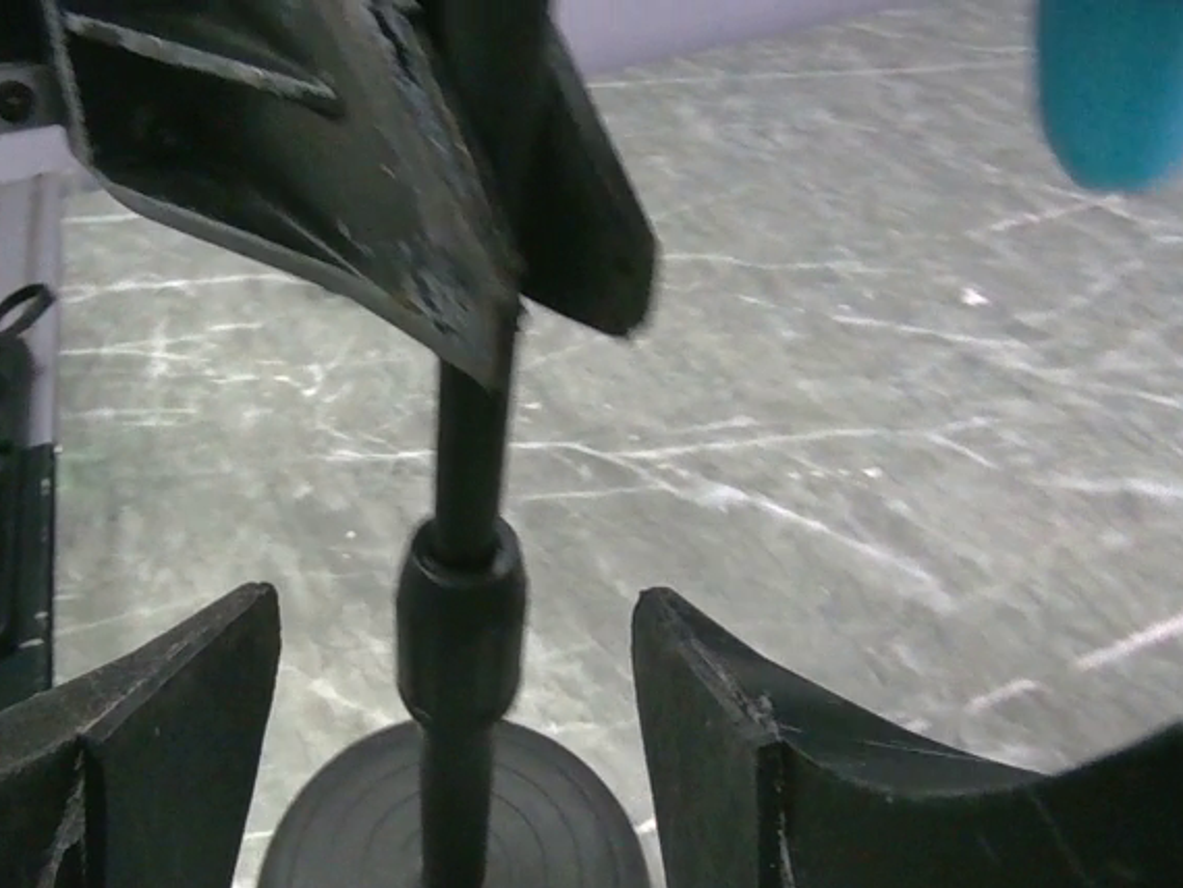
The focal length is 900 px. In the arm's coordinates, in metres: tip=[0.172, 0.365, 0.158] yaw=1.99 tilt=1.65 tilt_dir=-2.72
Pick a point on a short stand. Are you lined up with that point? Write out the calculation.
Short stand: at (453, 872)
Spot straight below the gripper: (456, 606)
Offset right in the picture ≈ -0.014 m
Offset up in the picture ≈ 0.001 m
Picture right, in the arm's axes = (cos(yaw), sin(yaw)) = (cos(1.99), sin(1.99)) = (-0.407, 0.913)
Picture up, in the arm's axes = (-sin(yaw), cos(yaw)) = (-0.913, -0.407)
Move = offset right × picture right + offset up × picture up = -0.014 × (-0.407, 0.913) + 0.001 × (-0.913, -0.407) = (0.005, -0.013) m
New position = tip + move = (0.172, 0.365) + (0.005, -0.013) = (0.177, 0.352) m
Distance to move = √(0.005² + (-0.013)²) = 0.014 m
Lined up (within 0.02 m)? 0.014 < 0.02, so yes
